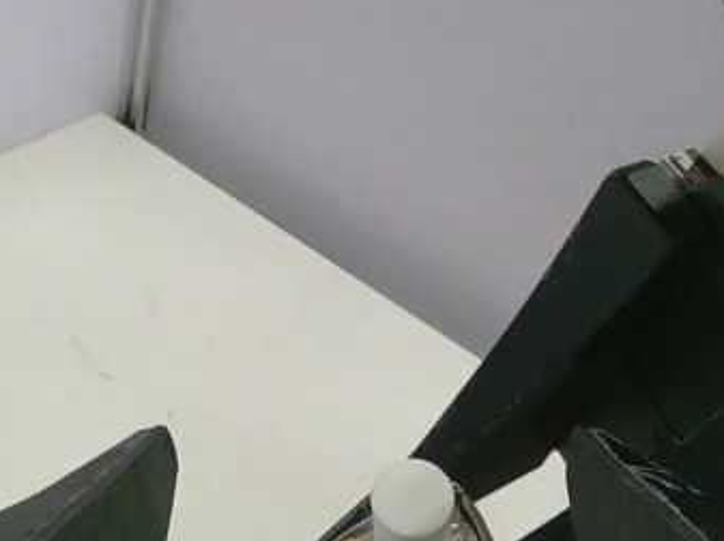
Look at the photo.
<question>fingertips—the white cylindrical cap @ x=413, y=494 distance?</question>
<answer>0.026 meters</answer>
